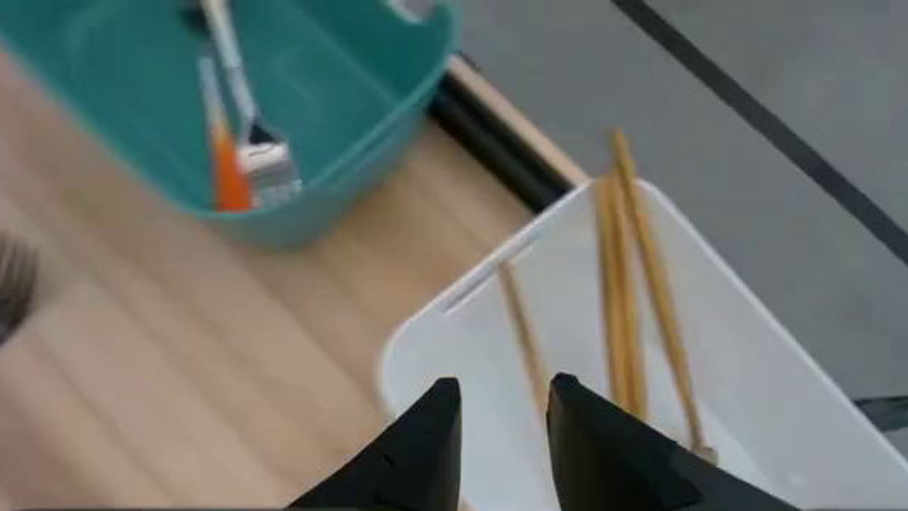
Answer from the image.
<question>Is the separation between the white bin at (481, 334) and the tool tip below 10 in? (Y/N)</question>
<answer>Y</answer>
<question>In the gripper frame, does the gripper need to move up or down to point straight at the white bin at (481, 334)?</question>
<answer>down</answer>
